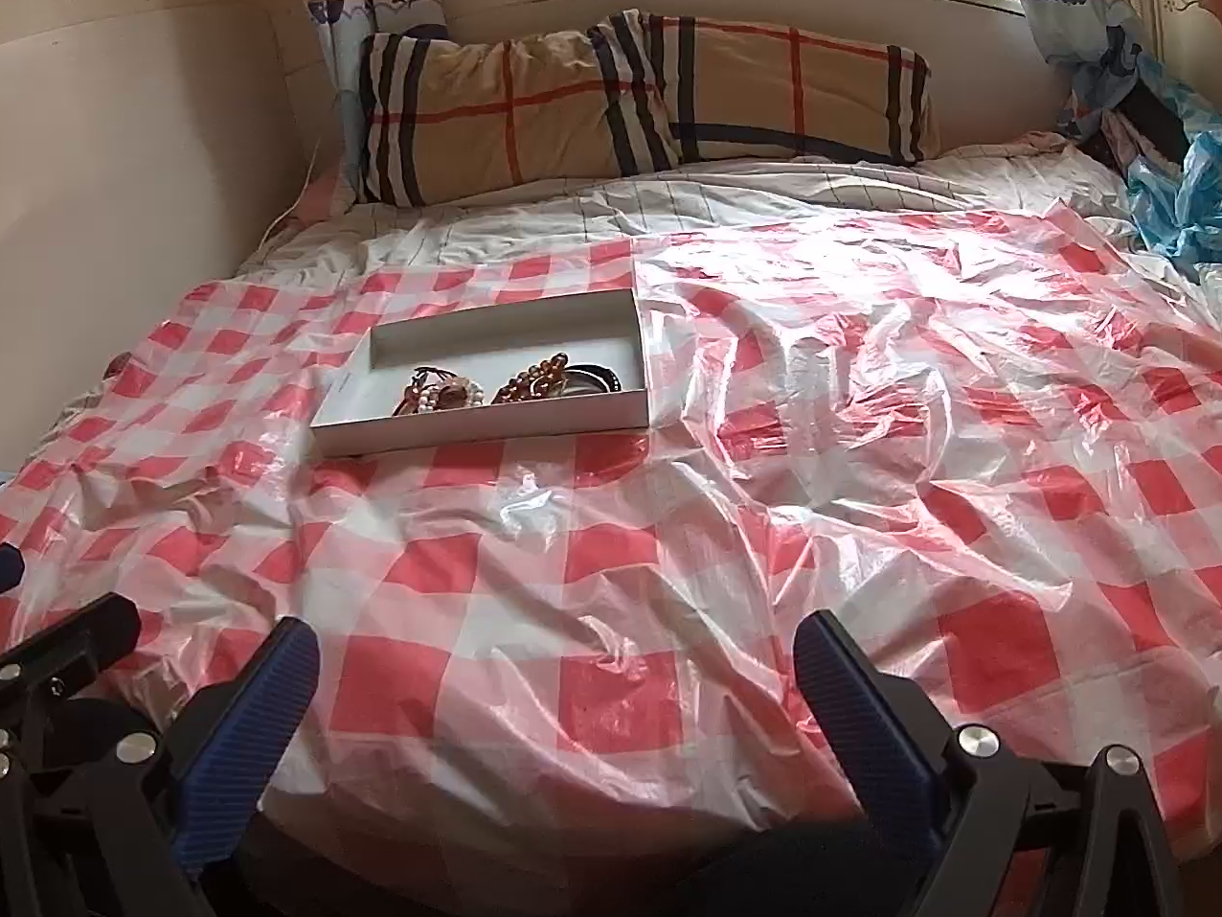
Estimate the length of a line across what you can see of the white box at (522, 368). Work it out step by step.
True size ~ 30.4 cm
Edge pixels: (330, 386), (642, 357)
Apparent size = sqrt((642 - 330)**2 + (386 - 357)**2) = 313 px
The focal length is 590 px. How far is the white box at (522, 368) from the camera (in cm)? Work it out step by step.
Distance from the camera = focal length * true size / apparent size = 590 * 30.4 / 313 = 57.3 cm
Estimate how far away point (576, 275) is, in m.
0.743
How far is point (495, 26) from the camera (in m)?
1.041
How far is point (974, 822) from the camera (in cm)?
4.9
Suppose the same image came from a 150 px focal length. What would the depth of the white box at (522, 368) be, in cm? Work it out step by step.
Distance from the camera = focal length * true size / apparent size = 150 * 30.4 / 313 = 14.6 cm
